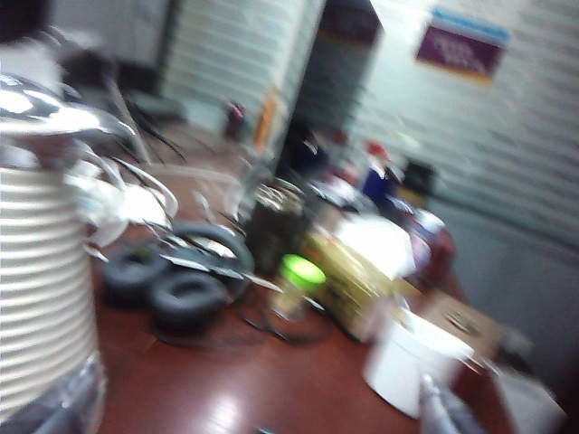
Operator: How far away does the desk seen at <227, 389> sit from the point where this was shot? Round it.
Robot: 44cm
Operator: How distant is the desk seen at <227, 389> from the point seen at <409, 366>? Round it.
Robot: 21cm
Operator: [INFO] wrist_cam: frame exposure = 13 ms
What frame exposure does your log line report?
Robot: 13 ms
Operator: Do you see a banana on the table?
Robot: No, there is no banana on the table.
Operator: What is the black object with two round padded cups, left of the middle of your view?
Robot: A pair of headphones.
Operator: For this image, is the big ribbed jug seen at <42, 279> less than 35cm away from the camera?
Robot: yes
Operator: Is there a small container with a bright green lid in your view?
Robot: Yes, a small container with a bright green lid is on the table.
